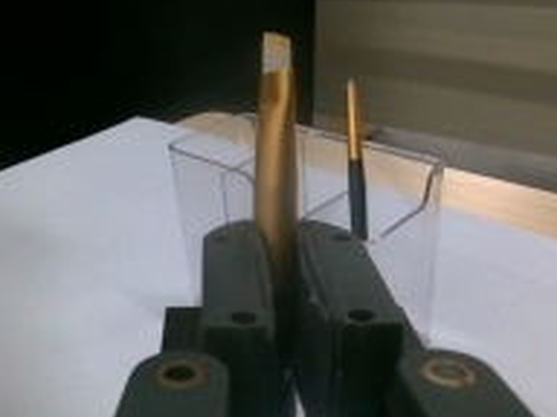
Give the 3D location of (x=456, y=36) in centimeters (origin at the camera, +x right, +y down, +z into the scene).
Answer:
(42.3, -41.3, 157.5)

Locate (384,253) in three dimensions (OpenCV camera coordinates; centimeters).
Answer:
(4.3, 1.9, 26.3)

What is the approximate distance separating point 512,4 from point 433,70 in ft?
0.797

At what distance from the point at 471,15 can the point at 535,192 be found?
1.140 metres

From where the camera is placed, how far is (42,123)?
136.4 cm

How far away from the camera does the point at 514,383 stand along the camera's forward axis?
0.301m

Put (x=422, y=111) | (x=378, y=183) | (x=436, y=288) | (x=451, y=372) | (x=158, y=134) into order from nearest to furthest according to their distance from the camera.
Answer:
1. (x=451, y=372)
2. (x=378, y=183)
3. (x=436, y=288)
4. (x=158, y=134)
5. (x=422, y=111)

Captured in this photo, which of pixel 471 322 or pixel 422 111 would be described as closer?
pixel 471 322

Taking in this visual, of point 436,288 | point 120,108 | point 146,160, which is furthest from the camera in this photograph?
point 120,108

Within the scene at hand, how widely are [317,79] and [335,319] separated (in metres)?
1.851

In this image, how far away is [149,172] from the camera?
0.549 metres

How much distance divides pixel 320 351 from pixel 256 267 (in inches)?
0.56

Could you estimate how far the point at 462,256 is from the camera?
399 millimetres

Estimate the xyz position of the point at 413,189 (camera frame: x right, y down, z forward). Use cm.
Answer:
(6.1, -0.8, 29.6)

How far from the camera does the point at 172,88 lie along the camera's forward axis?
5.098 ft

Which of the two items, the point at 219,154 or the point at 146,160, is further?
the point at 146,160

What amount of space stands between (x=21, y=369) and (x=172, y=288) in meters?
0.102

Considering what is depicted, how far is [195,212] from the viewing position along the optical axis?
1.082 ft

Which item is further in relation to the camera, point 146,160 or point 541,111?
point 541,111

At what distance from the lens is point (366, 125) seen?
1.839 metres

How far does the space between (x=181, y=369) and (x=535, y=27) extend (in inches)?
61.31

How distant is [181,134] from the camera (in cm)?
62.7

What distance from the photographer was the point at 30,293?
0.390 metres
